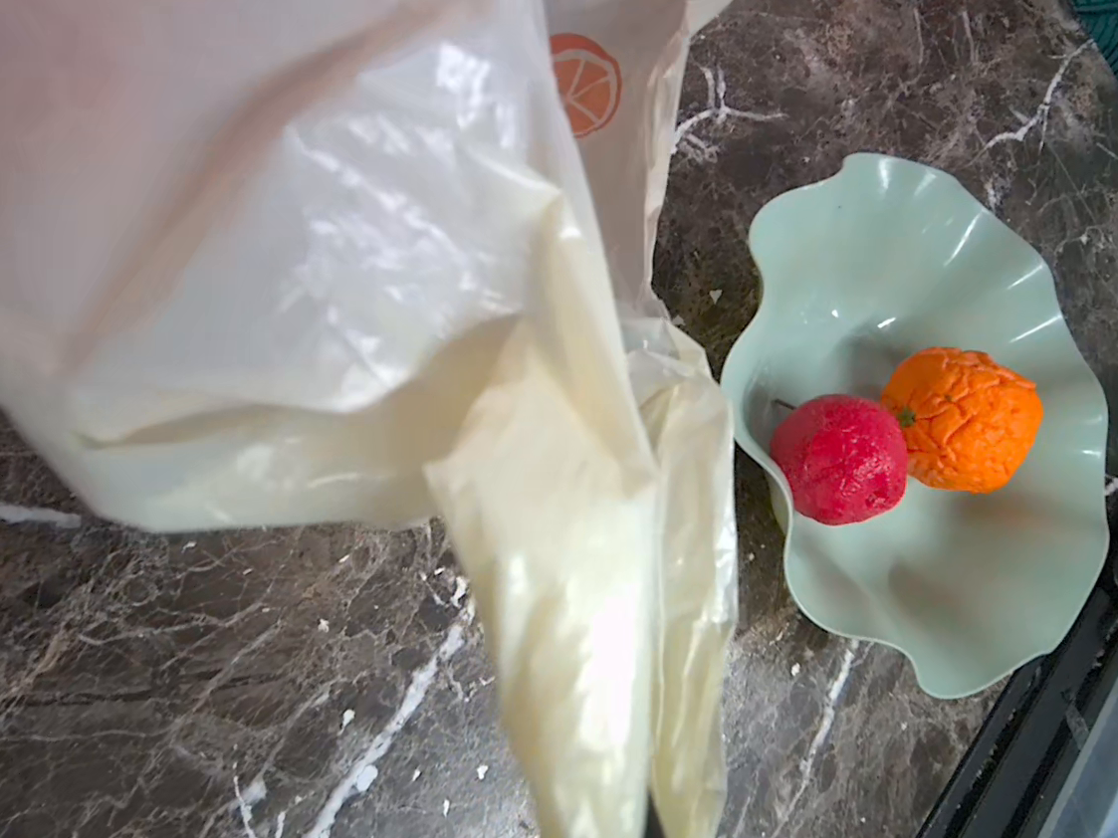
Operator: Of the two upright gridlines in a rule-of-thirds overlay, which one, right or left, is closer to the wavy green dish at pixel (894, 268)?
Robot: Right.
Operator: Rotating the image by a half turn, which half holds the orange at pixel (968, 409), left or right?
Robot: Left.
